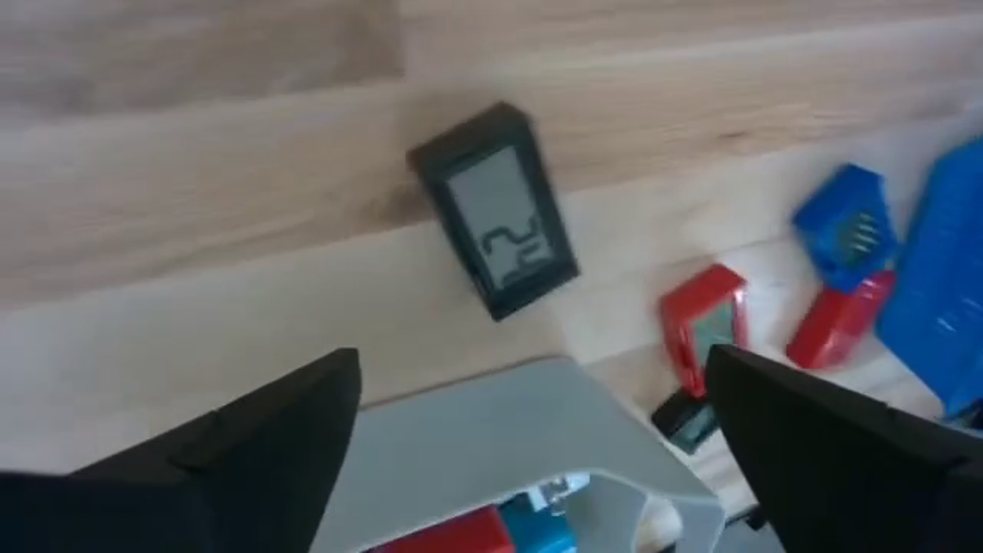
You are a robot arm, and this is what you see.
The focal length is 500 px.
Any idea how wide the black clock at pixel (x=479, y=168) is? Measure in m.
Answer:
0.036
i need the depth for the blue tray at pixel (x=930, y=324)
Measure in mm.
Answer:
279
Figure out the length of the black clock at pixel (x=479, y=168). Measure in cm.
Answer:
6.4
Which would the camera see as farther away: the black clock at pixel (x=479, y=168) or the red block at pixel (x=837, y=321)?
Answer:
red block
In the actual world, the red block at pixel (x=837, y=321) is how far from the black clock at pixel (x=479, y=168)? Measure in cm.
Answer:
23.5
